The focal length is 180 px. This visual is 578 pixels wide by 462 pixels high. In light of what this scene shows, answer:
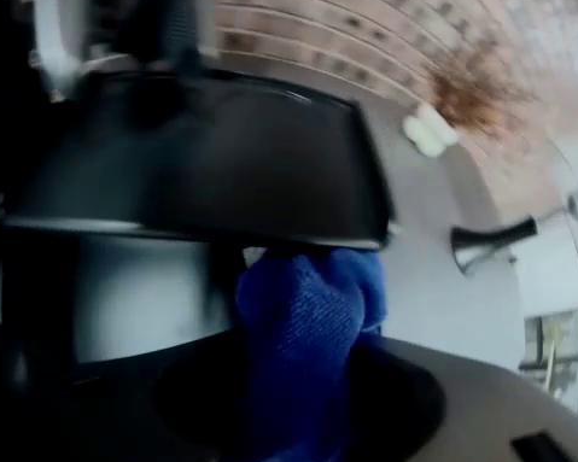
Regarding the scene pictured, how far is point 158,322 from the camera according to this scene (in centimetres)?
10.7

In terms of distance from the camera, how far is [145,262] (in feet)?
0.396

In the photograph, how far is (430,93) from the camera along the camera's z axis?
17.09 inches

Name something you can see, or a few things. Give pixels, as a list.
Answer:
- bunched blue cloth (310, 298)

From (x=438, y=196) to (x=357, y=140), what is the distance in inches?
9.87

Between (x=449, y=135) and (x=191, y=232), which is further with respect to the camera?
(x=449, y=135)

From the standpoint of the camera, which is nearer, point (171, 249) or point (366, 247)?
point (366, 247)

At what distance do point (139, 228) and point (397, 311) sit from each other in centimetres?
21.8

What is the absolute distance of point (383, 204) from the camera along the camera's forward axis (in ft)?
0.342

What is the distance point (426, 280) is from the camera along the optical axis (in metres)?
0.185

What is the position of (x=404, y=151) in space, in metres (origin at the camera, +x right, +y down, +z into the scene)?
(0.212, -0.149, 0.289)

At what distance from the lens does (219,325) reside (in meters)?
0.117

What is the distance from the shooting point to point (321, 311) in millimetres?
67

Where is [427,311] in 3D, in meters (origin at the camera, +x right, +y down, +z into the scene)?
(0.161, 0.092, 0.168)

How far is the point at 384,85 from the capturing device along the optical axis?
17.43 inches

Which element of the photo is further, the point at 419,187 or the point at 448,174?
the point at 448,174

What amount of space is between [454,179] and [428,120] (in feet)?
0.487

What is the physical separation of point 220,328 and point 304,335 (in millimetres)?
82
